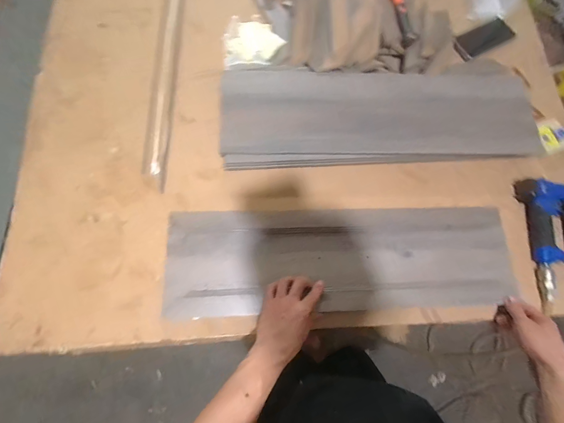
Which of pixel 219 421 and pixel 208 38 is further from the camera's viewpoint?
pixel 208 38

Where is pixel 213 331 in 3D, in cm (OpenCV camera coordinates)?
(-12.5, 21.7, 48.3)

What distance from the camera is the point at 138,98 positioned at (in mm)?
574

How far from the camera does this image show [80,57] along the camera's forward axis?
580mm

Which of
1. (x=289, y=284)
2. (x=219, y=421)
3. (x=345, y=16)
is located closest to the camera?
(x=219, y=421)

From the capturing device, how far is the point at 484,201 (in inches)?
21.82

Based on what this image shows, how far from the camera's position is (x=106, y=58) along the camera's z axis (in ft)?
1.929

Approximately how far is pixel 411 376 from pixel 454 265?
1.045 metres

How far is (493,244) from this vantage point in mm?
535

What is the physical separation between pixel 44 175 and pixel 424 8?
0.924m

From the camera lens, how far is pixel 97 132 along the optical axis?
0.544m

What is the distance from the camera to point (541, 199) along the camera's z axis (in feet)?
1.796

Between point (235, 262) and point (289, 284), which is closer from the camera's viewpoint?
point (289, 284)

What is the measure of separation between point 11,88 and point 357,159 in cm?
153.9

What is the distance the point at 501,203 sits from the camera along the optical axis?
555 millimetres

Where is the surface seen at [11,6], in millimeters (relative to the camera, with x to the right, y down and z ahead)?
(-1120, -847, 1099)

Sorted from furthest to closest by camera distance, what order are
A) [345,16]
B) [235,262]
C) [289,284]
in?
[345,16] > [235,262] > [289,284]

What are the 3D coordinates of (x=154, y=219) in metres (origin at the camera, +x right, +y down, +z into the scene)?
(-0.248, 0.016, 0.520)

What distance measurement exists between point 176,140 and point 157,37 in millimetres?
261

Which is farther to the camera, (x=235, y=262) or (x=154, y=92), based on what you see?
(x=154, y=92)

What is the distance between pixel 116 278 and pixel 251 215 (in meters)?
0.277

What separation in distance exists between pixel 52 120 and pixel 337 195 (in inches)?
23.98

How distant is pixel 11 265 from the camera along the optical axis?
18.73 inches
